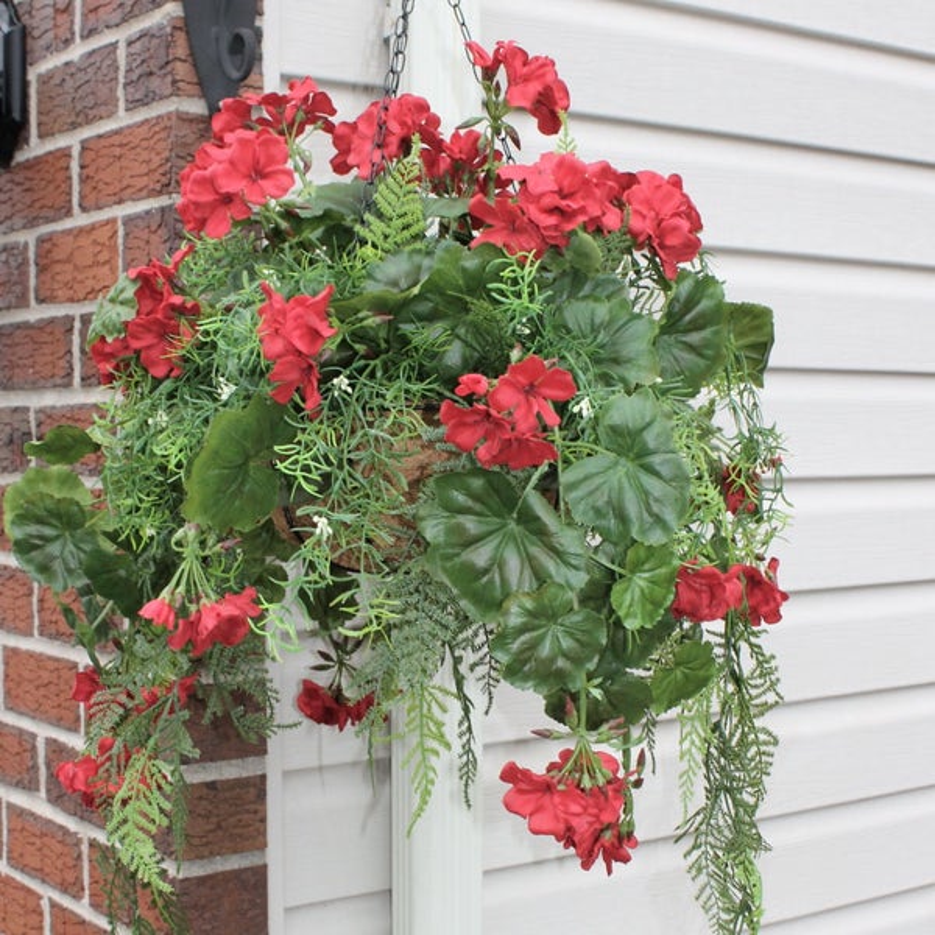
Actual length of the large green leaf located at <496, 541>, please. (in cm) Just the number. -> 11
Can you tell how far the red geranium flower located at <574, 806> is from the camera? (in cm) Just the number. -> 122
Report the longest visible dimension of the red geranium flower located at <574, 806>. (in cm) Just the number. -> 10
Depth reading at the large green leaf located at <496, 541>? (in cm) Just the number. -> 122
